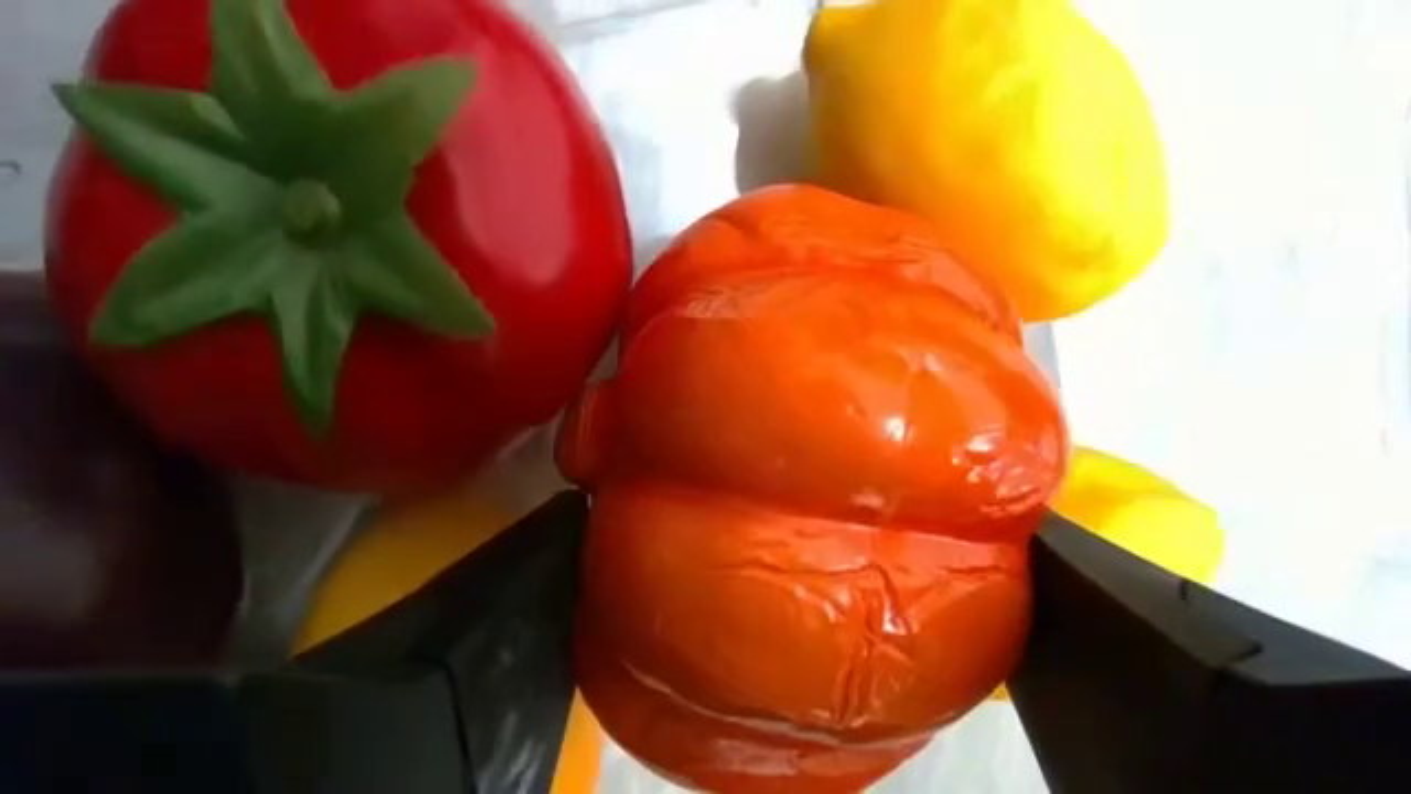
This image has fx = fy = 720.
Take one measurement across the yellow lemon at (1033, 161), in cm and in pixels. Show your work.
Real size ≈ 5.2 cm
Edges: (816, 161), (1162, 161)
Size in the image = 1162 − 816 = 346 px
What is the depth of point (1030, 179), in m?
0.098
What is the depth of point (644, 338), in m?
0.079
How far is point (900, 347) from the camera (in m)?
0.074
